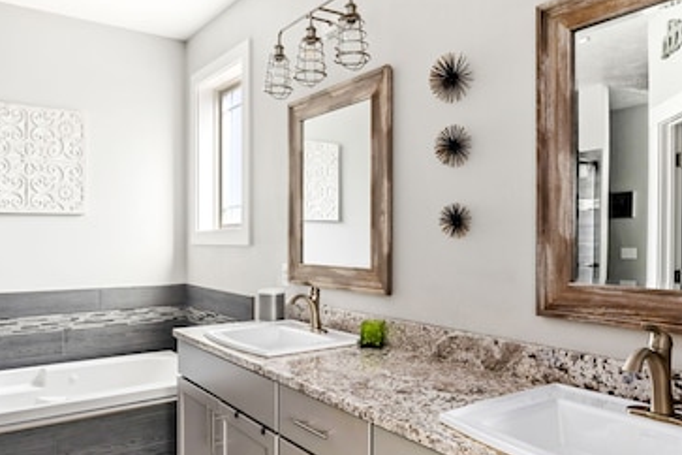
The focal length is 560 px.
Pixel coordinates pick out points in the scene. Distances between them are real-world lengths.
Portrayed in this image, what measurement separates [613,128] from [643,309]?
0.47 metres

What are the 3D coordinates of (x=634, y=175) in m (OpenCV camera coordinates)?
(0.73, -0.13, 1.43)

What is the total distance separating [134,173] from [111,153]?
196 millimetres

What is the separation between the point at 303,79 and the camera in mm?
2580

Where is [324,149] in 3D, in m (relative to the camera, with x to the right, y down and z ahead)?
(-0.08, -0.35, 2.54)

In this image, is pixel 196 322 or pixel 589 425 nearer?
pixel 589 425

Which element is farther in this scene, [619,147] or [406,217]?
[406,217]

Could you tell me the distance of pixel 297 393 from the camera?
1670 mm

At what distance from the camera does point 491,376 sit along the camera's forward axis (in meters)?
1.66

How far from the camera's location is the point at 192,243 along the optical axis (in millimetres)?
3809

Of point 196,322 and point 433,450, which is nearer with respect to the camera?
point 433,450

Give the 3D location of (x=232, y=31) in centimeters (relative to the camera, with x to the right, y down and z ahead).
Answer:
(-65, -116, 331)

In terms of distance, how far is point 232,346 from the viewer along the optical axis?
211cm

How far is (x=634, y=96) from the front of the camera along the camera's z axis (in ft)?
4.72

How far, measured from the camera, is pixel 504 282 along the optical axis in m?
1.73

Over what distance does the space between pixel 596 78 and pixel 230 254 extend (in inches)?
91.9

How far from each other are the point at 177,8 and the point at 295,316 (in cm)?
204

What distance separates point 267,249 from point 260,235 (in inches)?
4.5

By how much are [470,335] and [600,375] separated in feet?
1.45

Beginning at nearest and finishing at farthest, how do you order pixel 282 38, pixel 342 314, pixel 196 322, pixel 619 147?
pixel 619 147 < pixel 342 314 < pixel 282 38 < pixel 196 322

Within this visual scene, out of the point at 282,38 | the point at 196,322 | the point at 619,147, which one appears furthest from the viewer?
the point at 196,322

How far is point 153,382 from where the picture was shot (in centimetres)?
350

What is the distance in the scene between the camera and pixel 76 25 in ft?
11.5
